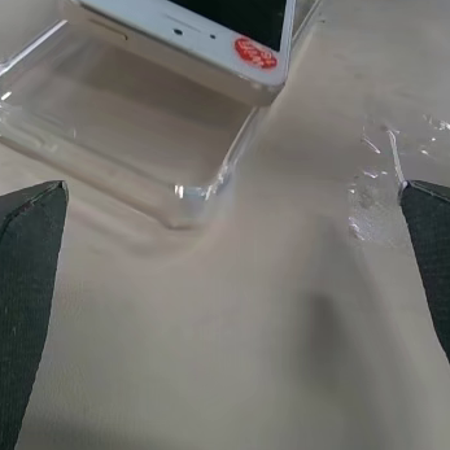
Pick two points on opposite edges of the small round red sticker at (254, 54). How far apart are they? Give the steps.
True size: about 1.1 cm
Edge pixels: (234, 42), (274, 67)
Size in the image = sqrt((274 - 234)^2 + (67 - 42)^2) = 47 px
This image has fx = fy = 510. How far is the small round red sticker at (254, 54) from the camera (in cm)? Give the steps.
Depth = focal length * true size / size in the image = 510 * 1.1 / 47 = 11.9 cm
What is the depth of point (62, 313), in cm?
9.4
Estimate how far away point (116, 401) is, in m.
0.087
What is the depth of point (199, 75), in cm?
12.0
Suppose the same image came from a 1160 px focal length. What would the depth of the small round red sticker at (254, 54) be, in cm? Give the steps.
Depth = focal length * true size / size in the image = 1160 * 1.1 / 47 = 27.1 cm
